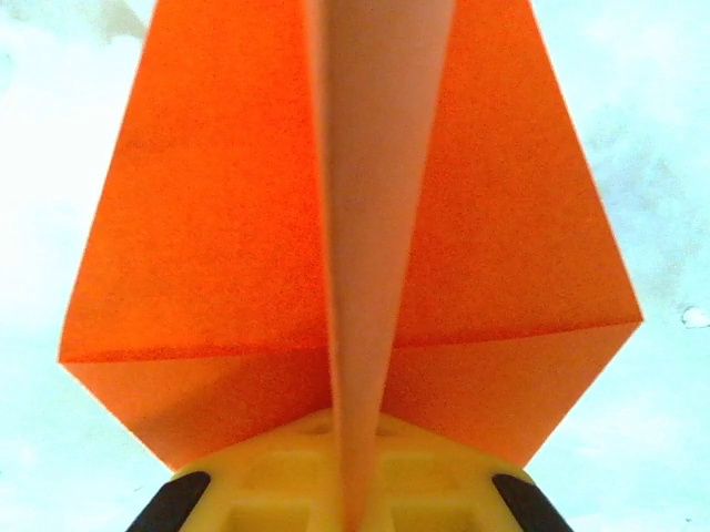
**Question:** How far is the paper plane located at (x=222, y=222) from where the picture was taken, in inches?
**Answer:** I'd say 2.9 in.

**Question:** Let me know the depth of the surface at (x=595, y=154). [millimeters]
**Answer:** Roughly 91 mm.

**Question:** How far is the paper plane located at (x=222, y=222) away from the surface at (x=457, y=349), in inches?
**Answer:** I get 1.8 in.

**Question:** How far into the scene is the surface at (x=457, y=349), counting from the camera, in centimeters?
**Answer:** 7.6 cm from the camera.

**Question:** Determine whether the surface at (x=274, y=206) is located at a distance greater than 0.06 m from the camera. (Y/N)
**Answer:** Y.

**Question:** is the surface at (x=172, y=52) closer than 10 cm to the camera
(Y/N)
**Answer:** Y.

